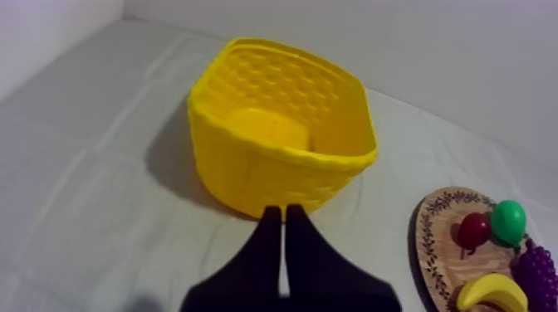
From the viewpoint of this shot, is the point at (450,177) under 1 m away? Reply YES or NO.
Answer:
YES
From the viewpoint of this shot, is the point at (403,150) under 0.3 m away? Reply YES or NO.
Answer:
NO
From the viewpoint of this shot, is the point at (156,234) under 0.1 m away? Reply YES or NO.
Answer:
NO
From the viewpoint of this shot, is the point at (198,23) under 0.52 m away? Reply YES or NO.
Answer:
NO
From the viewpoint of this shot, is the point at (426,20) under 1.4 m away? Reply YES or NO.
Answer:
YES
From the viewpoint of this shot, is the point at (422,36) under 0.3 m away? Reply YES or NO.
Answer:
NO
